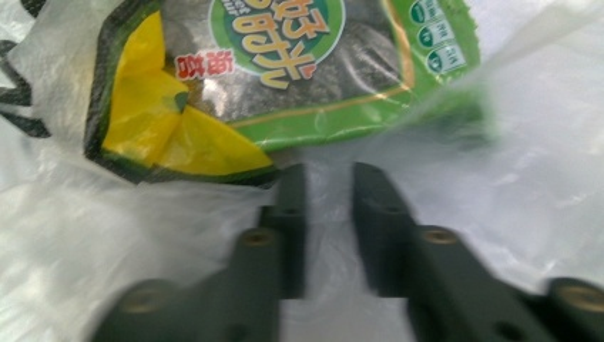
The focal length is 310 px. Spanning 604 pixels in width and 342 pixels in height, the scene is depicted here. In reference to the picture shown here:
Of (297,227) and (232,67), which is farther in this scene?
(232,67)

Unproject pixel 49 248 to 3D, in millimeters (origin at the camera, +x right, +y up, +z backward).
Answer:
(-81, -25, -98)

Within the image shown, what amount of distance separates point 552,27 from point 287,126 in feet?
0.397

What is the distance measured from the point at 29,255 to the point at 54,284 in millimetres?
13

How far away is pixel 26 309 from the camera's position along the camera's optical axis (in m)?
0.094

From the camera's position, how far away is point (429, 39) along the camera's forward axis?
10.7 cm

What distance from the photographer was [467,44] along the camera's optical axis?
10.6 centimetres

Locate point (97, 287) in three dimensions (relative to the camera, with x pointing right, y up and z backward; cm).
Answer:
(-6.4, -3.7, -9.6)

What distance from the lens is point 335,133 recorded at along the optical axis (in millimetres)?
104

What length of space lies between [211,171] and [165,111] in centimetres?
3.0

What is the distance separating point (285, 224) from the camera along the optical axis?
0.074 metres

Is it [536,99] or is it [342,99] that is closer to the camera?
[342,99]

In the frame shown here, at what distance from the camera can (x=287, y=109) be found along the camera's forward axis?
107 millimetres

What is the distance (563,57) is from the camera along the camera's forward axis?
5.15 inches

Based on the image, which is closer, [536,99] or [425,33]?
[425,33]

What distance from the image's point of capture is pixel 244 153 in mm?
106

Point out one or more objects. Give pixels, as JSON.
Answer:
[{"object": "film", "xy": [542, 177]}]

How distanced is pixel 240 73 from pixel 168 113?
0.028 metres
